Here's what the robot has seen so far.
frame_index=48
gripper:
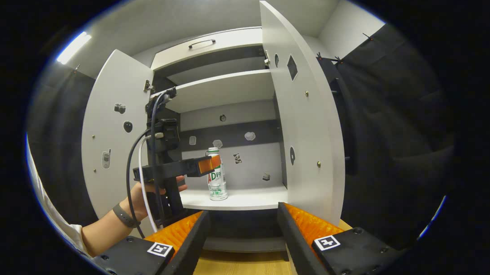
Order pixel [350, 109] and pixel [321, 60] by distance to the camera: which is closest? pixel [350, 109]
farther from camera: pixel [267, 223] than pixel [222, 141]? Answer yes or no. no
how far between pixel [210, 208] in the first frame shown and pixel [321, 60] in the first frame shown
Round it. ~146 cm
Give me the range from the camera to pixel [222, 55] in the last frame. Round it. ~50 cm
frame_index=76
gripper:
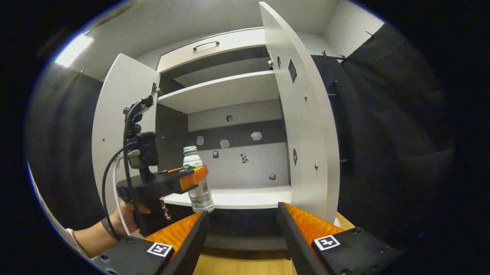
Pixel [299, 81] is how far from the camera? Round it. ~19 cm
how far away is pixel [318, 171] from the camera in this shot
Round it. ~16 cm
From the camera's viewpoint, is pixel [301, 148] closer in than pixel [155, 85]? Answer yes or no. yes
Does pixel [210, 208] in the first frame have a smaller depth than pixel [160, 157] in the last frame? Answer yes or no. yes
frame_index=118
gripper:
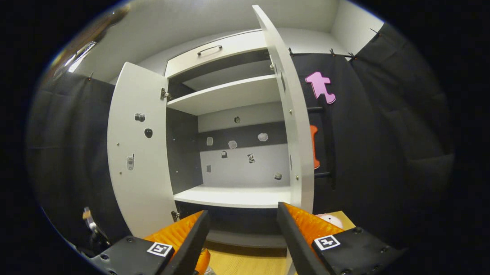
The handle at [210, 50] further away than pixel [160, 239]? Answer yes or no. yes
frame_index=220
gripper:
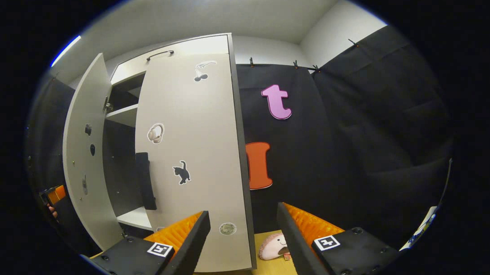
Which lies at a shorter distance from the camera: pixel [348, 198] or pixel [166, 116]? pixel [166, 116]
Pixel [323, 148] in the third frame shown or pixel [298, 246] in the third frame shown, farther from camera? pixel [323, 148] in the third frame shown
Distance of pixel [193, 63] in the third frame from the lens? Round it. ~53 cm
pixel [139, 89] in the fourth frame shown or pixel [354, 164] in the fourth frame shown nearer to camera pixel [139, 89] in the fourth frame shown
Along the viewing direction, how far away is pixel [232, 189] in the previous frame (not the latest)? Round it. ~61 cm
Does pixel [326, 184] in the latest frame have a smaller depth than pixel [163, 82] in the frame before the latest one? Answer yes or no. no
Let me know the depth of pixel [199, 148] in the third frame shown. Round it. ~80 cm
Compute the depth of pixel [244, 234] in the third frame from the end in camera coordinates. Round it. ~46 cm
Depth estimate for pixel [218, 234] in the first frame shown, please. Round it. ~45 cm
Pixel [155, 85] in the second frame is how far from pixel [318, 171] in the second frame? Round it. ~64 cm
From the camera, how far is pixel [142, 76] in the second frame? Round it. ~41 cm
